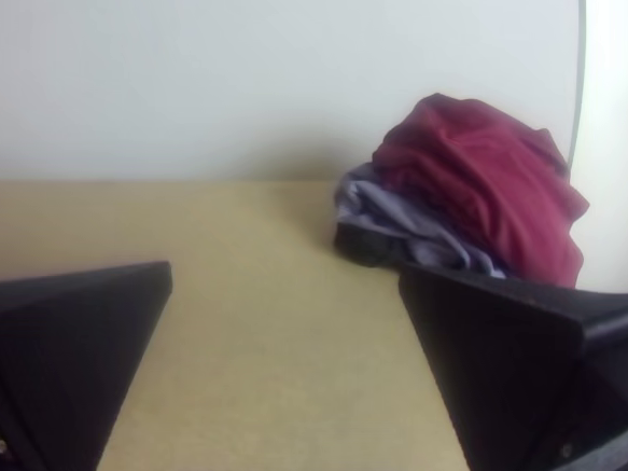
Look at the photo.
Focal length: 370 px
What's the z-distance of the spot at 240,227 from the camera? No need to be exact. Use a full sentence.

In this image, the depth of the spot at 240,227 is roughly 0.44 metres.

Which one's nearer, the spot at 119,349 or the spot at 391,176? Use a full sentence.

Of the spot at 119,349 and the spot at 391,176, the lower depth value goes to the spot at 119,349.

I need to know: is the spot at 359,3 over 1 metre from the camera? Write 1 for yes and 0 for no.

0

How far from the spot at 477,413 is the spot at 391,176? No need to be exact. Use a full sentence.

A straight line from the spot at 391,176 to the spot at 477,413 would be 0.29 metres long.

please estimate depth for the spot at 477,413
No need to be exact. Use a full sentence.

Measured from the camera, the spot at 477,413 is 0.07 metres away.

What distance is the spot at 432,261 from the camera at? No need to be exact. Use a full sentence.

The spot at 432,261 lies at roughly 0.33 metres from the camera.

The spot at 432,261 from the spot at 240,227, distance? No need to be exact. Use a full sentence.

Going straight from the spot at 432,261 to the spot at 240,227 covers 0.23 metres.

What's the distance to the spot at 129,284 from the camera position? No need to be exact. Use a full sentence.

From the viewpoint of this photo, the spot at 129,284 is 0.08 metres away.

